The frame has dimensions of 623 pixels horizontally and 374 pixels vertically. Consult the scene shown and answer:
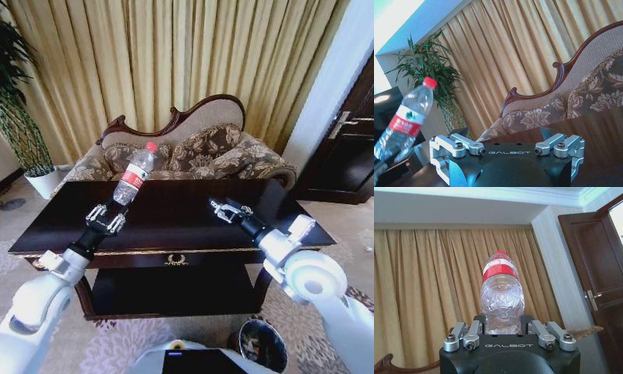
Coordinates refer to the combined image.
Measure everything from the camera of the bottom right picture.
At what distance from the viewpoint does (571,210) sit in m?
2.596

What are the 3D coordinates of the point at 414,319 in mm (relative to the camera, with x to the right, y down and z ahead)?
(-1000, 468, 2046)

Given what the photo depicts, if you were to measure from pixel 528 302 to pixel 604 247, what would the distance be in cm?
127.5

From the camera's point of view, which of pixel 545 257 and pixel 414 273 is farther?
pixel 545 257

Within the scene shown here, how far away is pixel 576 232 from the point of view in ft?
7.371

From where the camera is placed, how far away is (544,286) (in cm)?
306.2

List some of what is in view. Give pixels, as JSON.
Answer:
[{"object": "bottle", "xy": [502, 295]}]

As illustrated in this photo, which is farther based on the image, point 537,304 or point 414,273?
point 537,304

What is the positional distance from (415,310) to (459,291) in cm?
59.9

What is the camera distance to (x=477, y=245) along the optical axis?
2.717 meters

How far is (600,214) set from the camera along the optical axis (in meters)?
2.440

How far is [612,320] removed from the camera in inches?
81.10

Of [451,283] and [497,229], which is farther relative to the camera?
[497,229]

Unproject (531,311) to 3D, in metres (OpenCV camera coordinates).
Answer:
(0.518, 0.477, 2.747)

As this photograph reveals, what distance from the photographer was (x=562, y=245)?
2.299 m

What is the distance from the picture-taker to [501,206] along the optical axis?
2.178 metres

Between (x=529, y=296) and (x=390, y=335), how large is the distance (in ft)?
6.328

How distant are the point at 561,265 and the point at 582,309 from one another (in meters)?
0.618
